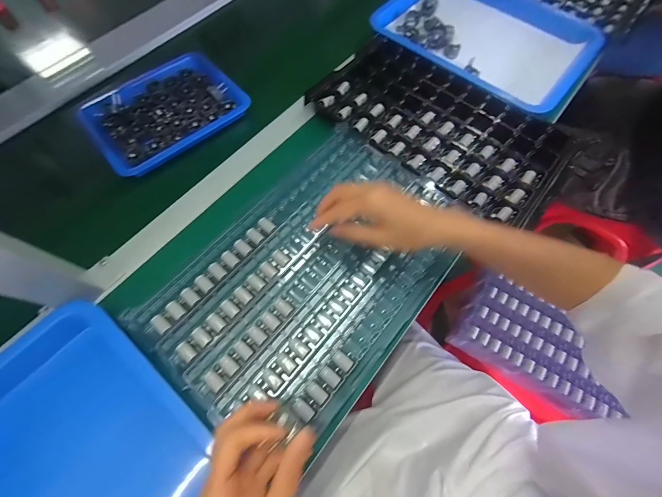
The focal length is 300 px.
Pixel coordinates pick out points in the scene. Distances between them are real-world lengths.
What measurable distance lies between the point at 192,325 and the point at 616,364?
40.7cm

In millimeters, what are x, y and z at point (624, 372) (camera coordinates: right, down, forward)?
(252, 106, 257)

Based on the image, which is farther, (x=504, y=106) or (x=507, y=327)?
(x=507, y=327)

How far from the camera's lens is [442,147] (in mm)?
429

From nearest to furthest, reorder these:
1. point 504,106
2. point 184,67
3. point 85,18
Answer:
point 504,106 < point 184,67 < point 85,18

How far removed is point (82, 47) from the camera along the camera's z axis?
753 mm

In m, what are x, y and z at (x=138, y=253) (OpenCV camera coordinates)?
(-0.246, 0.007, 0.384)

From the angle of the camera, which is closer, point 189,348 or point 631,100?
point 189,348

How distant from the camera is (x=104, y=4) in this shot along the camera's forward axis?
0.723m

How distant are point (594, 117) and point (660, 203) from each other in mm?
296

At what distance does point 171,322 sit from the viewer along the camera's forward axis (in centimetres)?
32.5

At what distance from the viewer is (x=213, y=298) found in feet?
1.112

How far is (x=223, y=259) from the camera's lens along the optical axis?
353mm

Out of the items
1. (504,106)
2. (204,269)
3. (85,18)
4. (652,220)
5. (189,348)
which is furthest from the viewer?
(85,18)

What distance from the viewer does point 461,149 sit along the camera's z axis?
416 mm

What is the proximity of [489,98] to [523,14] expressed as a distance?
0.260 metres

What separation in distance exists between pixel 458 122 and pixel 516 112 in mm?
87

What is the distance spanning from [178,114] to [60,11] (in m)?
0.514

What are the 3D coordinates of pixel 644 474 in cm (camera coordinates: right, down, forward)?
(22.8, 16.5, 21.8)

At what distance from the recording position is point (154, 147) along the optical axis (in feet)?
1.442

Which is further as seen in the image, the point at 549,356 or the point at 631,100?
the point at 631,100

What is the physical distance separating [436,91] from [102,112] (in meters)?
0.509

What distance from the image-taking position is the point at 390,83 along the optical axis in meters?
0.460
